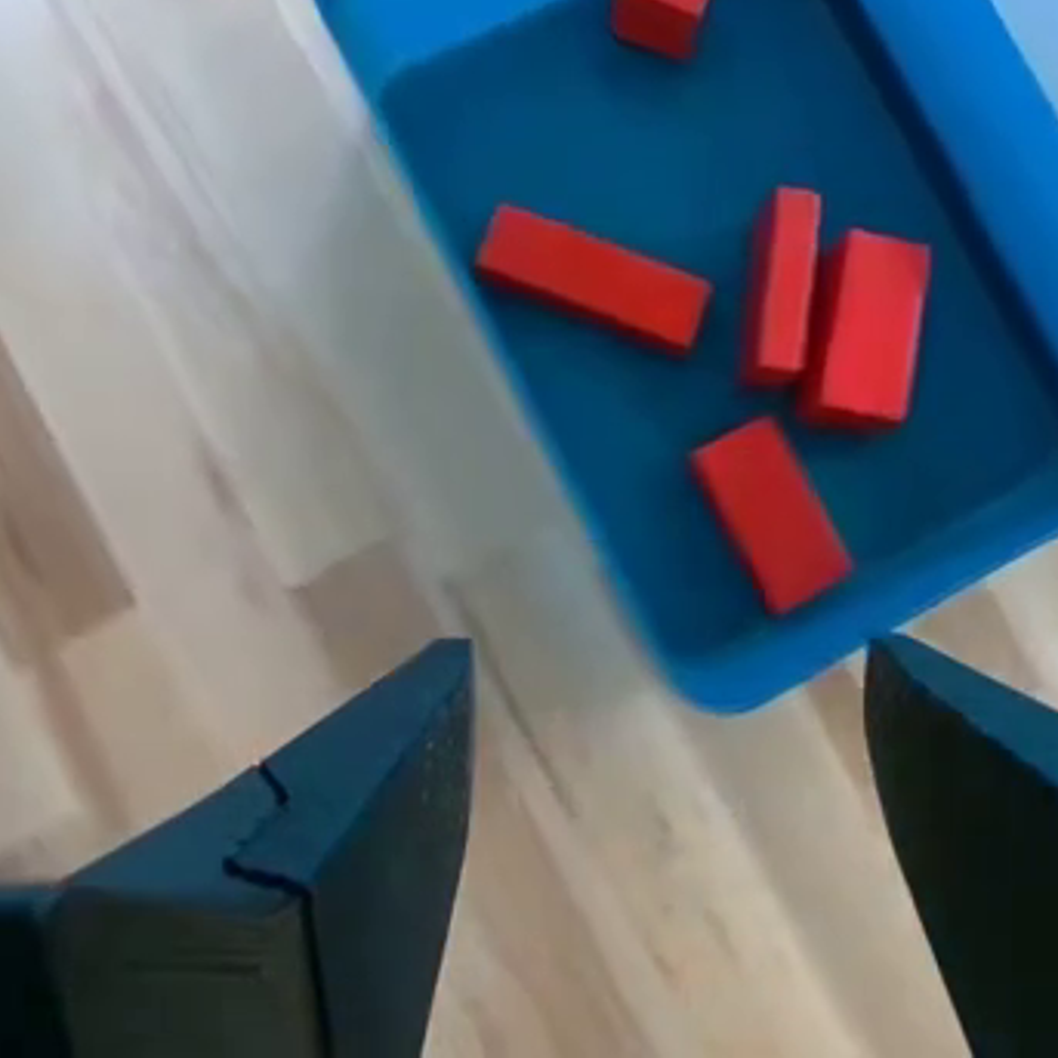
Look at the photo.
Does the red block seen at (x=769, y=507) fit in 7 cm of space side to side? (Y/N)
Y
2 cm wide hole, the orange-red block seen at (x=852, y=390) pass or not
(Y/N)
N
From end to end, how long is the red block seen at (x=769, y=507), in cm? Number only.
6.0
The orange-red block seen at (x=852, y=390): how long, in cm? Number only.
6.4
